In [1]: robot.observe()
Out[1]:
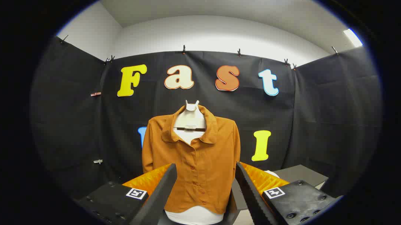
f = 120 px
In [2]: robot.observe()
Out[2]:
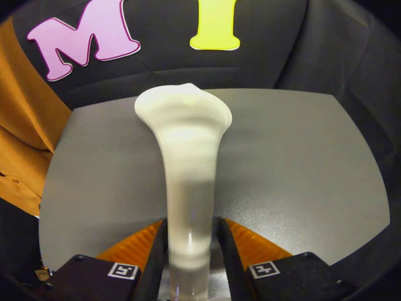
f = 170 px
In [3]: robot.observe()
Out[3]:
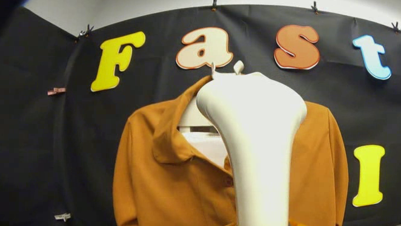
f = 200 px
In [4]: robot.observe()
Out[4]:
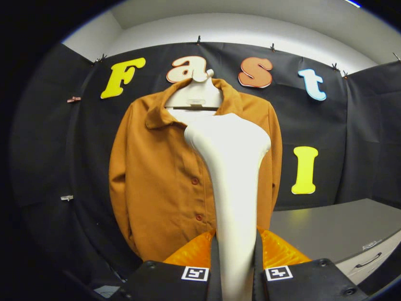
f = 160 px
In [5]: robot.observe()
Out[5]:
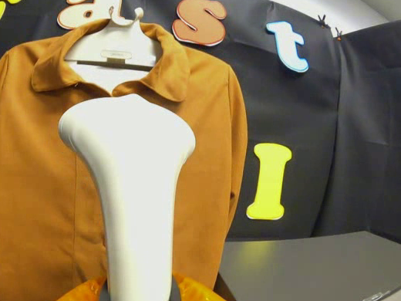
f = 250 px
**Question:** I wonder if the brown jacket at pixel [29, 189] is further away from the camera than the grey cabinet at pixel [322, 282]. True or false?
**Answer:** False.

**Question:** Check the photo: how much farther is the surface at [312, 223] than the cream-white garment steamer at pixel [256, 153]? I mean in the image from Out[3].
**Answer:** 11.7 cm.

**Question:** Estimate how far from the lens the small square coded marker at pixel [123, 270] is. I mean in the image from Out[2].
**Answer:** 5.8 cm.

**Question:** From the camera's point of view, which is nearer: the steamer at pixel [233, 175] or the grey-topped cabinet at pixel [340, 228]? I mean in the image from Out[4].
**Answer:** The steamer.

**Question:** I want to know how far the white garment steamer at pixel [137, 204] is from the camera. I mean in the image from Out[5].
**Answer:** 11.1 cm.

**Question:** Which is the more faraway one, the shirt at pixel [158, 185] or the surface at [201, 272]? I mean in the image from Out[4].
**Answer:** The shirt at pixel [158, 185].

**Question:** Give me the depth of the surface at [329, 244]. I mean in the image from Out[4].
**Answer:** 19.0 cm.

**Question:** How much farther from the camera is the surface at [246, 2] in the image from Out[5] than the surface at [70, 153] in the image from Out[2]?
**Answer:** 67.9 cm.

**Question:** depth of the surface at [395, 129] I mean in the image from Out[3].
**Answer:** 55.7 cm.

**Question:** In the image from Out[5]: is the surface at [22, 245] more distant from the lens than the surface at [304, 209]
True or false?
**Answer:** False.

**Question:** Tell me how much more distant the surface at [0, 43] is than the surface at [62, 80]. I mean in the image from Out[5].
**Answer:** 26.6 cm.

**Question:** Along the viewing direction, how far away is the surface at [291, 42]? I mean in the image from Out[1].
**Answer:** 97.1 cm.

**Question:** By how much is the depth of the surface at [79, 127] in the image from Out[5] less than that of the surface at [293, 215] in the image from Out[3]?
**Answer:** 12.1 cm.

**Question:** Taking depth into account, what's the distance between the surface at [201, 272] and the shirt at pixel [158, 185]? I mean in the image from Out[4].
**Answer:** 30.1 cm.

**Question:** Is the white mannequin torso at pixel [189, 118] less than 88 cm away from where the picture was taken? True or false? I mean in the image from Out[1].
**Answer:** True.

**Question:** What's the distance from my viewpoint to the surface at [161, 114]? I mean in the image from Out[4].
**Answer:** 34.1 cm.

